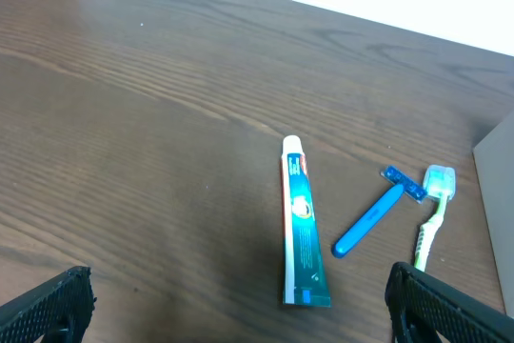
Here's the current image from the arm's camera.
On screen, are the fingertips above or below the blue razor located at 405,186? Below
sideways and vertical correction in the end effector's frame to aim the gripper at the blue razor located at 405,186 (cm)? 15.6 centimeters right and 6.2 centimeters down
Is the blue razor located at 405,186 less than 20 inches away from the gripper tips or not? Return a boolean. True
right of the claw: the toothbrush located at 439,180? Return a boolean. True
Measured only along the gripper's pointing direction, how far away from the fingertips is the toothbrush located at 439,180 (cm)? ~17.8 centimeters
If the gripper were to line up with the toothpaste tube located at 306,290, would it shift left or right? Right
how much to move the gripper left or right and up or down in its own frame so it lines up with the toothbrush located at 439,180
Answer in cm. 18.8 centimeters right and 5.8 centimeters down
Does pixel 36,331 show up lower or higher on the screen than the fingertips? Lower
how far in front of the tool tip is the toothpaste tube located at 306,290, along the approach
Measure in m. ~0.082 meters
